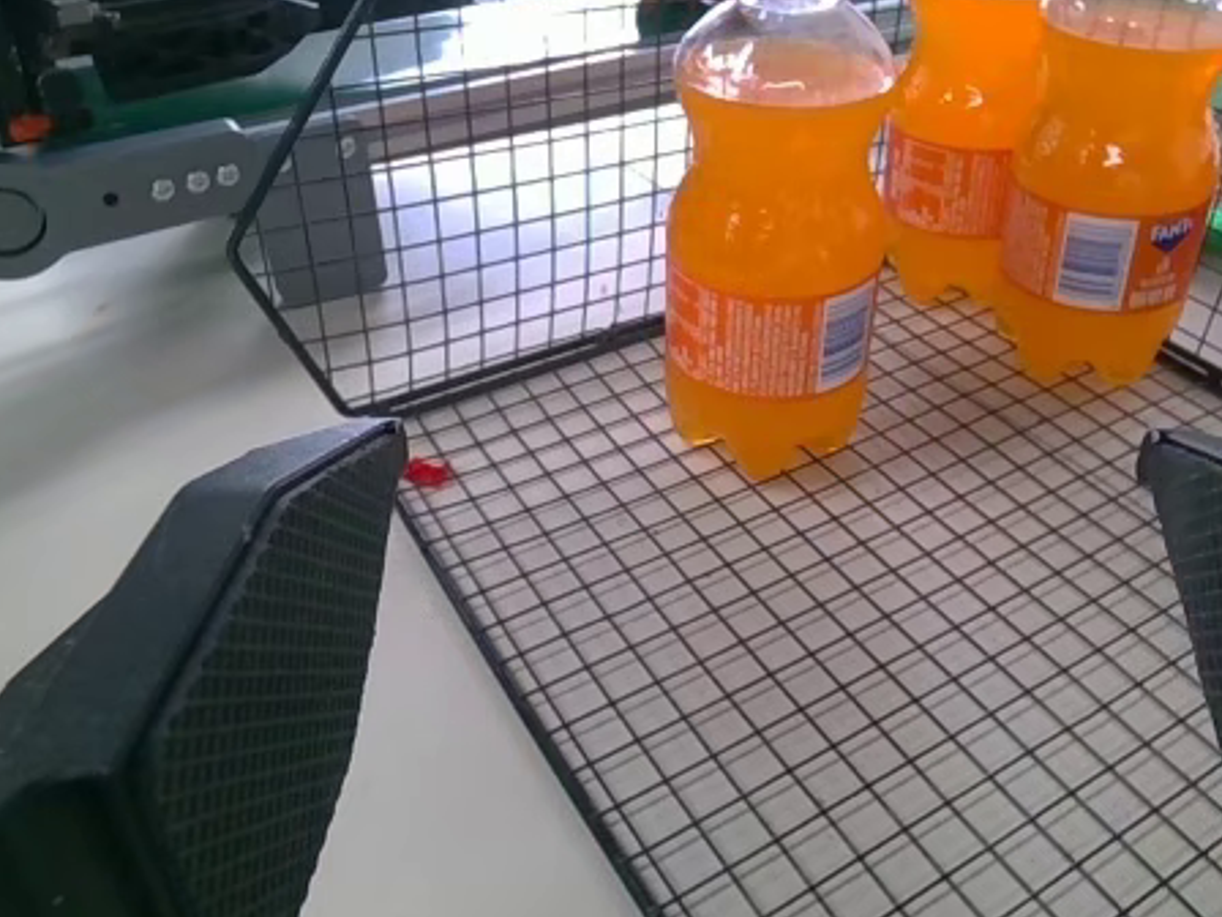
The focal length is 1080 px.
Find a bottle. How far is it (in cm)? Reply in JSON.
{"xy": [781, 69], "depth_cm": 26.9}
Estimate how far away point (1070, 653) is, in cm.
26.8
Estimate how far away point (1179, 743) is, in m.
0.245
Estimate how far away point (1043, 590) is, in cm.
28.6
